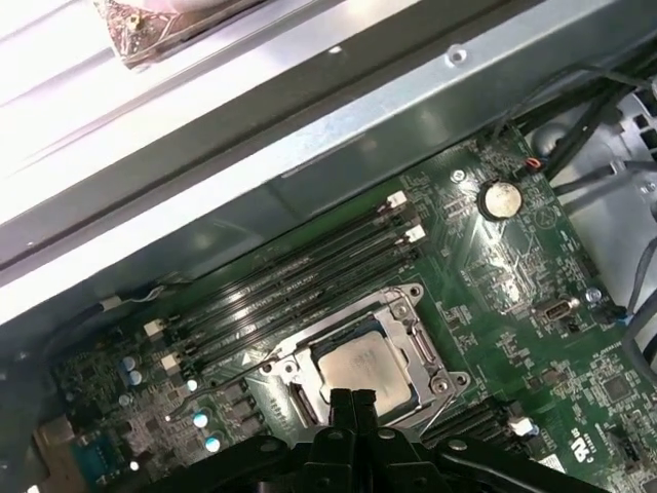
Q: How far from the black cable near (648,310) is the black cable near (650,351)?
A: 5.6 centimeters
